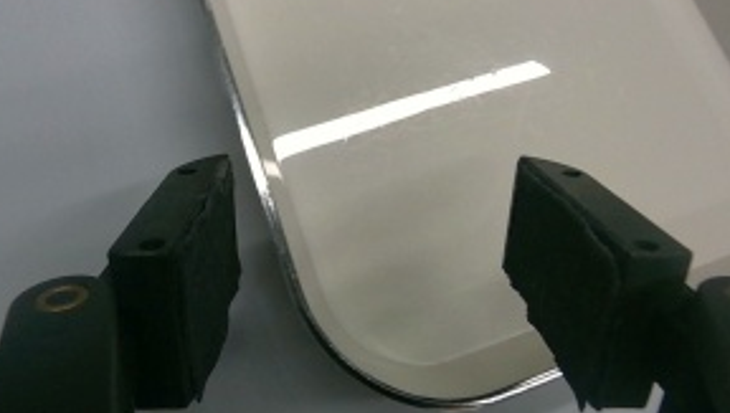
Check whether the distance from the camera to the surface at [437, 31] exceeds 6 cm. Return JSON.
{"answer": true}
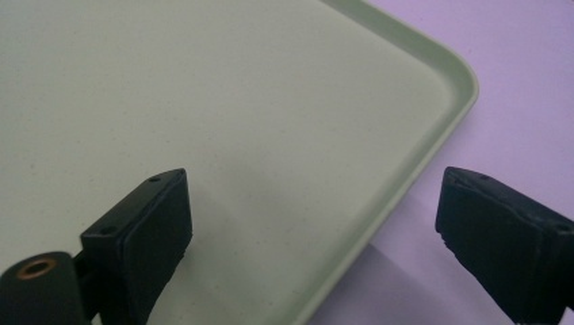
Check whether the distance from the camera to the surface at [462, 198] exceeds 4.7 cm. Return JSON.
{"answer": true}
